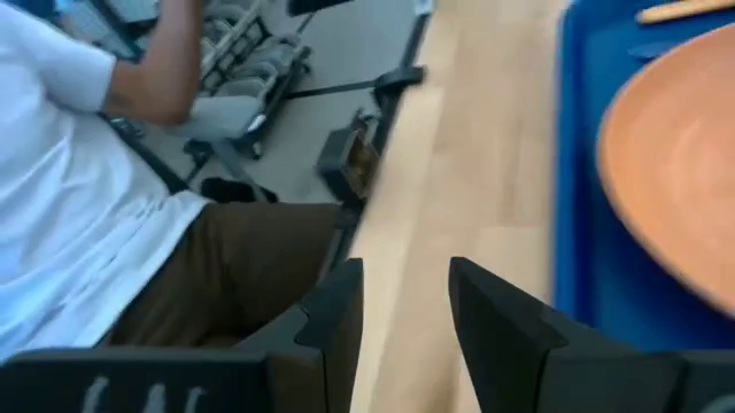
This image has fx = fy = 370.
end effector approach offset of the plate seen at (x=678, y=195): 100 mm
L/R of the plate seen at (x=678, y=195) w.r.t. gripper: Right
